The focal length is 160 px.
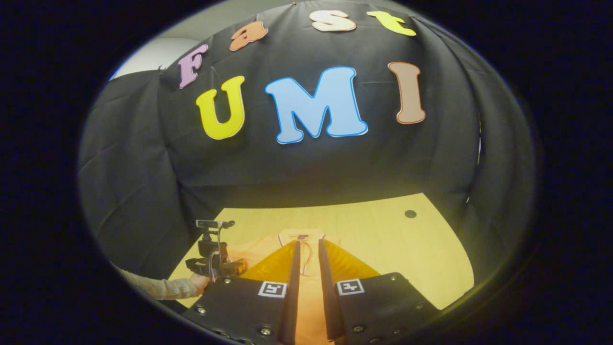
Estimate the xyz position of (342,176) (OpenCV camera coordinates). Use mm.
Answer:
(152, -2, 650)

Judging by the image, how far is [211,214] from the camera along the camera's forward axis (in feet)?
2.877

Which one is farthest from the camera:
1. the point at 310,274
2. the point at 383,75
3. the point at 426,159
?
the point at 426,159

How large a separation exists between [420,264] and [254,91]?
938 millimetres

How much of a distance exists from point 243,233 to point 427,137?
3.114 feet

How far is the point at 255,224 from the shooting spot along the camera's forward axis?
0.651 meters

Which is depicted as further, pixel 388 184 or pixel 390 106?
pixel 388 184

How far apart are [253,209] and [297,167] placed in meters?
0.376

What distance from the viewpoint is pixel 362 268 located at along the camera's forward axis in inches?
3.49

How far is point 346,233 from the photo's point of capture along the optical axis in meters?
0.538

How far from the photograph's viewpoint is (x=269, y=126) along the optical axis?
0.583 metres

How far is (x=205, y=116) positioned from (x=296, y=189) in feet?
2.033

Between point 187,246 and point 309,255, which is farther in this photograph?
point 187,246

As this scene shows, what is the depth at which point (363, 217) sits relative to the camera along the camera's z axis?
603 millimetres

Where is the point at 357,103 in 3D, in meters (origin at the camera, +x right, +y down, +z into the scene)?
(0.191, -0.316, 0.503)

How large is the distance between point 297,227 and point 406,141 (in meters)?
0.622

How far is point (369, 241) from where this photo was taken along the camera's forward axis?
1.545 ft

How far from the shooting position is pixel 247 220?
0.687 metres

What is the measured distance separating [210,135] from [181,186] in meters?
0.539

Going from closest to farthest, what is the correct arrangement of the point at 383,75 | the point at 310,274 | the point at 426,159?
the point at 310,274
the point at 383,75
the point at 426,159

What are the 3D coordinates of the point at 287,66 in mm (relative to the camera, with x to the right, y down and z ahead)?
(-79, -502, 464)

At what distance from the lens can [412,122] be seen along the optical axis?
0.490 m

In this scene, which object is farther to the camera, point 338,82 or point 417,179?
point 417,179
